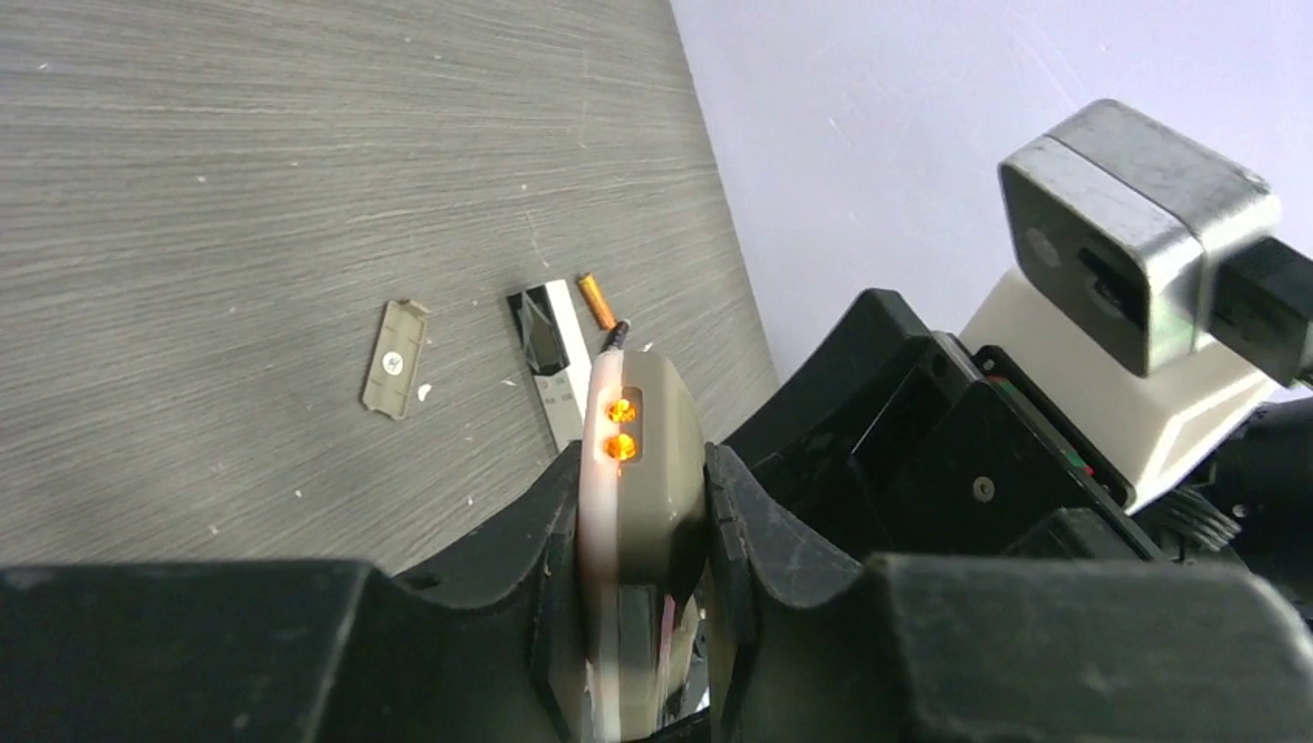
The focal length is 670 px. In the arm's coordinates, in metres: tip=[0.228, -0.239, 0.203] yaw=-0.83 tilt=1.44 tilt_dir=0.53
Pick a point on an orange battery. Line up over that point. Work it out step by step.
Orange battery: pixel (604, 316)
Where the gripper would land: (201, 545)
Offset right in the picture ≈ 0.218 m
Offset up in the picture ≈ 0.201 m
Picture right, in the arm's axes = (cos(yaw), sin(yaw)) = (cos(-0.83), sin(-0.83)) = (0.675, -0.738)
Picture up, in the arm's axes = (-sin(yaw), cos(yaw)) = (0.738, 0.675)
Move = offset right × picture right + offset up × picture up = 0.218 × (0.675, -0.738) + 0.201 × (0.738, 0.675) = (0.295, -0.025) m
Goal = tip + move = (0.228, -0.239) + (0.295, -0.025) = (0.523, -0.264) m
Distance to move = √(0.295² + (-0.025)²) = 0.296 m
Lined up already (within 0.02 m)? 0.296 ≥ 0.02, so no
